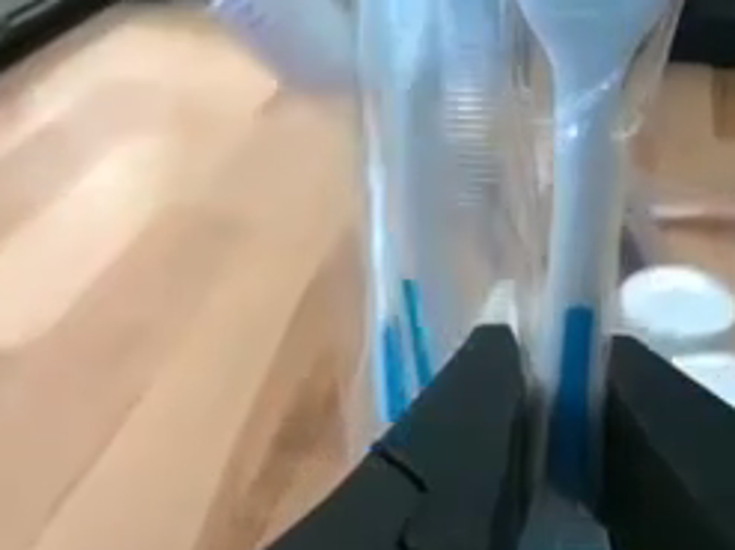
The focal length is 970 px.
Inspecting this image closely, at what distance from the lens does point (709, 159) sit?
1.539 ft

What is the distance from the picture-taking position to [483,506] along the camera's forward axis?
67 millimetres

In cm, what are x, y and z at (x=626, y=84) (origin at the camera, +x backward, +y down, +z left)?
(-8.8, -1.8, -2.5)

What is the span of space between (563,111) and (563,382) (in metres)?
0.03

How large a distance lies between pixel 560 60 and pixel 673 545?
1.72 inches

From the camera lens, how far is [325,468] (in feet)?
0.98

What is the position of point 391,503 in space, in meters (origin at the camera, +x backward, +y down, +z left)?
(-0.069, 0.016, -0.002)

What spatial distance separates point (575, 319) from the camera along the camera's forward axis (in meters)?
0.09

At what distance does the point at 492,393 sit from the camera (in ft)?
0.29

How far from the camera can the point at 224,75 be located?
0.56 meters

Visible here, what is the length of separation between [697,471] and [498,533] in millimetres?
16

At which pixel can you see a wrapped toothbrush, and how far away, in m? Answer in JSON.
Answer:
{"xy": [584, 16], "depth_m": 0.087}

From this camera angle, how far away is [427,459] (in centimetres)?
7.5

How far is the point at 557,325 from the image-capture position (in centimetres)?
9.1
